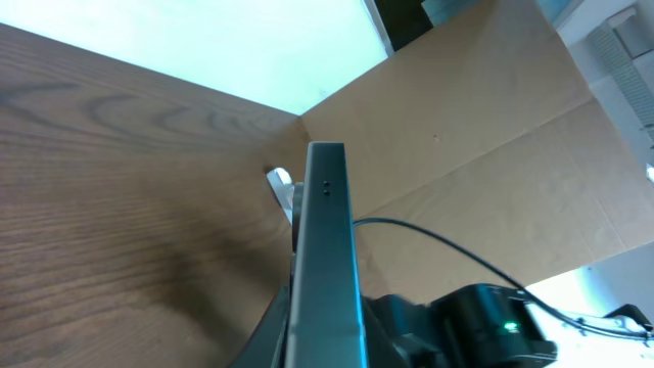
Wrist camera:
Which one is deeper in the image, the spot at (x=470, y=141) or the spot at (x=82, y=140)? The spot at (x=470, y=141)
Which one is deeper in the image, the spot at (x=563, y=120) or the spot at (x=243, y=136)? The spot at (x=563, y=120)
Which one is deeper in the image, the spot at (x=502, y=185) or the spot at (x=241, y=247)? The spot at (x=502, y=185)
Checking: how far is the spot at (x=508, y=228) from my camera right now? About 993 mm
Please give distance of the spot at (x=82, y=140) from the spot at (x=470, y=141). About 964 mm
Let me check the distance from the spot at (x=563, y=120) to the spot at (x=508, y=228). About 344 mm
